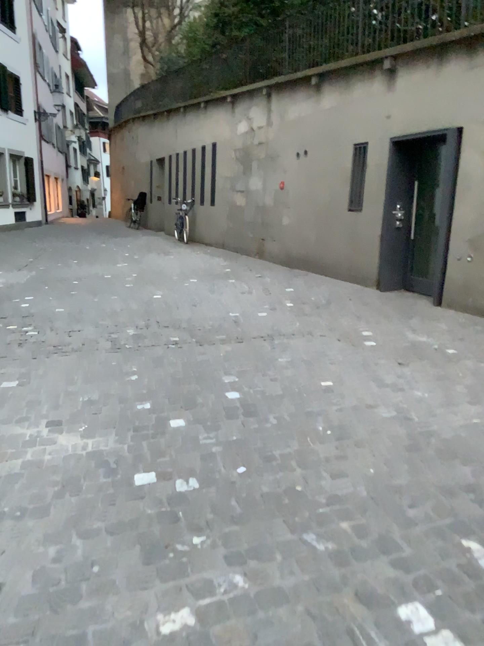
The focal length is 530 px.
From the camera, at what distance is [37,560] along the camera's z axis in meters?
1.95

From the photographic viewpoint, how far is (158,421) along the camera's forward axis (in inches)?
124

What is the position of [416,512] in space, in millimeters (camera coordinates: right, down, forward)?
(719, 806, 2188)

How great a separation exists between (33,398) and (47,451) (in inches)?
32.2

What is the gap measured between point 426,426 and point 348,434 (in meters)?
0.46

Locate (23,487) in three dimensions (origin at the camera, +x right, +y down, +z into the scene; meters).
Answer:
(-1.01, 0.79, 2.46)

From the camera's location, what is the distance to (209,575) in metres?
1.85

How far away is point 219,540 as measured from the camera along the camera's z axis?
2.04 meters

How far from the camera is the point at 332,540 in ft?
6.63

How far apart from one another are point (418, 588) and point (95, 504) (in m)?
1.33

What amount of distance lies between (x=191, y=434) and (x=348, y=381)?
4.30ft

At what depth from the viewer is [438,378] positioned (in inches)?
149

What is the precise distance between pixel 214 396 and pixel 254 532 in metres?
1.48

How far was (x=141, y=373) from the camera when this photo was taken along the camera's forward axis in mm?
3959

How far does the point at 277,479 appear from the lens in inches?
97.6

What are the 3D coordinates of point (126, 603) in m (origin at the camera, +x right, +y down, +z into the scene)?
(-0.37, 0.93, 1.72)

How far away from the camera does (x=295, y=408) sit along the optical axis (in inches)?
130

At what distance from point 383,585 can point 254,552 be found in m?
0.46
